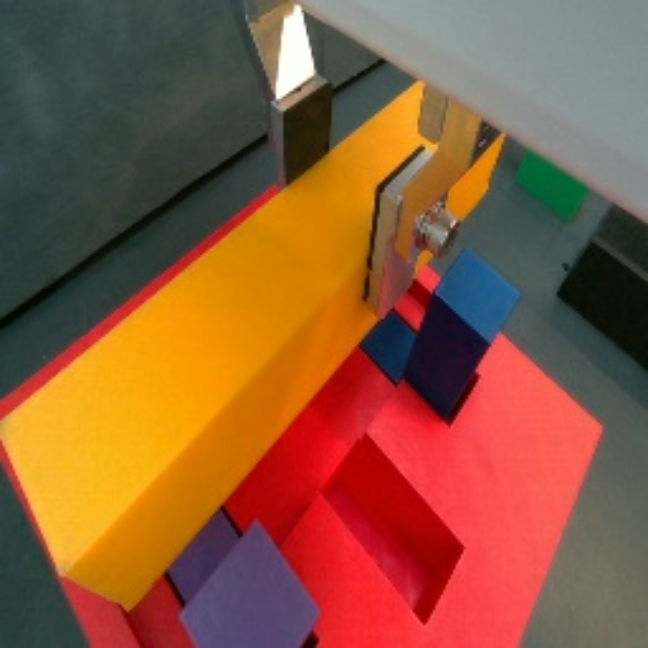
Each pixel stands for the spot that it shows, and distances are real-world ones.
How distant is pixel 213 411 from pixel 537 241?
0.354 m

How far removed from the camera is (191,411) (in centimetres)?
9.6

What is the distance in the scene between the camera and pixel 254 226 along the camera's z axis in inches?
5.03

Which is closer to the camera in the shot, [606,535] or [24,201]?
[606,535]

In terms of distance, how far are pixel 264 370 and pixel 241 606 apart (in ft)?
0.179

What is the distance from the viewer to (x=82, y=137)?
11.51 inches

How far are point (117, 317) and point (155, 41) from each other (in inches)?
7.73

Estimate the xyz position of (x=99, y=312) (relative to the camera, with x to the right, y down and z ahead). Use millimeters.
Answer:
(-158, -8, 288)

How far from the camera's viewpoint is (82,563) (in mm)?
81

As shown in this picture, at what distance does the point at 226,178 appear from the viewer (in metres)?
0.362

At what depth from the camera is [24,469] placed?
87 millimetres

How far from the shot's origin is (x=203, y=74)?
0.343 m

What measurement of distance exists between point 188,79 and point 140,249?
11.7cm

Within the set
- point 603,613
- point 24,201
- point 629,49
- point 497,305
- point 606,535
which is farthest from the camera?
point 24,201

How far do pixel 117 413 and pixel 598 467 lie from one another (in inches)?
11.74

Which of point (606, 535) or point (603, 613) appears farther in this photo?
point (606, 535)

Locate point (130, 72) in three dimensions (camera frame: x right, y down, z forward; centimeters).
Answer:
(-14.6, -15.0, 30.9)

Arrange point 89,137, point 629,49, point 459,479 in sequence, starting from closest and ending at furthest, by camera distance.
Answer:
point 629,49 → point 459,479 → point 89,137

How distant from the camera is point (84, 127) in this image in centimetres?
29.3

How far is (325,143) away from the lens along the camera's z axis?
14.5 centimetres

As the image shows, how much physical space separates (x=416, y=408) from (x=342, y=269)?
0.366 ft

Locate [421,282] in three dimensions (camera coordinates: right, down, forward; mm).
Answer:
(67, -21, 253)

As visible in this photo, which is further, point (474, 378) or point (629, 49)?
point (474, 378)
